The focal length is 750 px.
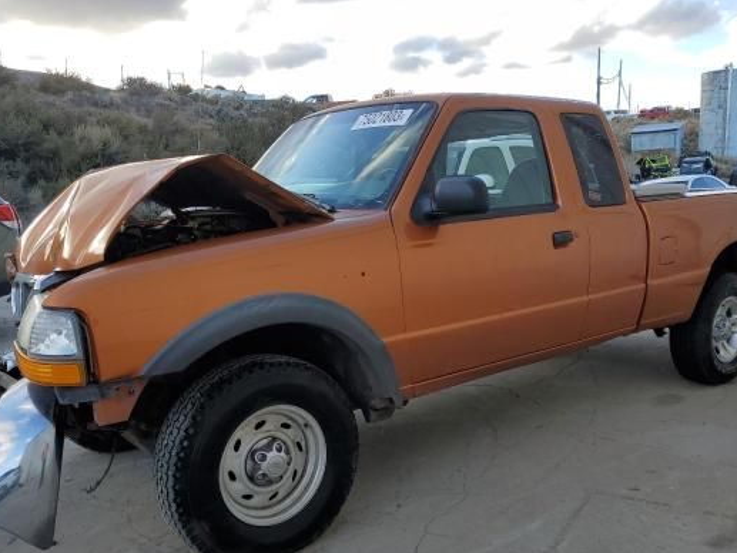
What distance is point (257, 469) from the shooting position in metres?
3.05

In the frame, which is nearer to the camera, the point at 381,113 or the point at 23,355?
the point at 23,355

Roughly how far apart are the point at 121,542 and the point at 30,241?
1419 millimetres

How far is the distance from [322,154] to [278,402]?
5.34ft

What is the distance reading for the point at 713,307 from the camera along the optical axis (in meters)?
5.13

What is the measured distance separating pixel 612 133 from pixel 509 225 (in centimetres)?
132

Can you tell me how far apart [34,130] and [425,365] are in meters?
18.0

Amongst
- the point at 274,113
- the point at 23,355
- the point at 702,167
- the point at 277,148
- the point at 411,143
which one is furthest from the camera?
the point at 702,167

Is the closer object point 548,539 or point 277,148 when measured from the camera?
point 548,539

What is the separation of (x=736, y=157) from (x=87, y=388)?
53971 mm

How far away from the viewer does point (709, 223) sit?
5039 mm

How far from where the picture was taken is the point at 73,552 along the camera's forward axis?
3311 millimetres

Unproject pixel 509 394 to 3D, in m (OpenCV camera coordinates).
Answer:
(1.00, 0.83, 5.29)

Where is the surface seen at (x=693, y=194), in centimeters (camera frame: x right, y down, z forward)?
(221, -56, 512)

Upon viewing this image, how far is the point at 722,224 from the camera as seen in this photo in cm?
513

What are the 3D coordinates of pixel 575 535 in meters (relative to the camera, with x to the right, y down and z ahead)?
(0.90, 1.13, 3.26)

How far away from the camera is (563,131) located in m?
4.36

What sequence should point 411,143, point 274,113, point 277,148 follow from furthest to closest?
1. point 274,113
2. point 277,148
3. point 411,143

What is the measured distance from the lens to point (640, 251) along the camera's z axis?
4575mm

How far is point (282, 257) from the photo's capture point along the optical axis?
3094 millimetres

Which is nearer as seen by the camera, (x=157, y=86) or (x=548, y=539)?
(x=548, y=539)

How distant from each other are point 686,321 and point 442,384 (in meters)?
2.27

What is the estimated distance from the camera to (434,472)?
402 cm
